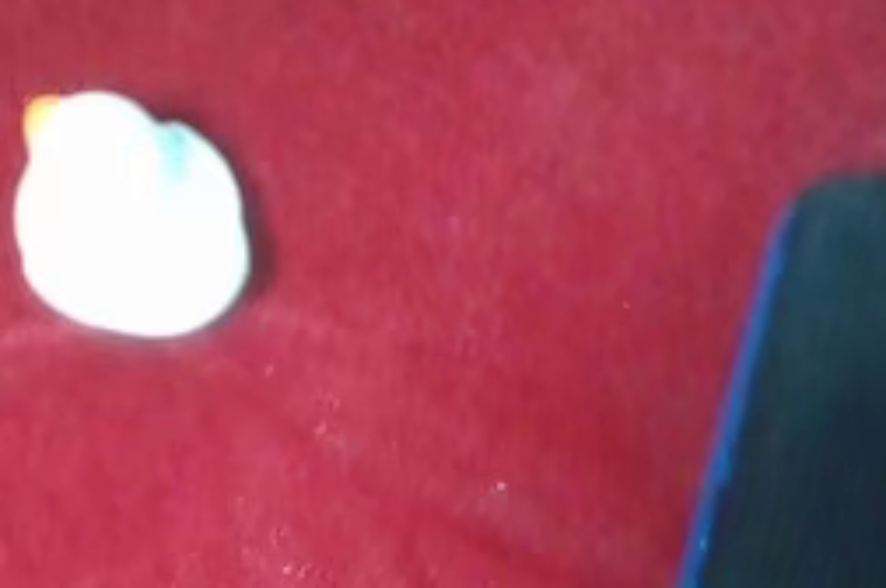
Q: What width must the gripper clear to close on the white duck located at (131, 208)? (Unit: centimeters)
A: I'd say 5 cm.
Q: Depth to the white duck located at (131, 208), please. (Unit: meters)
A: I'd say 0.42 m.
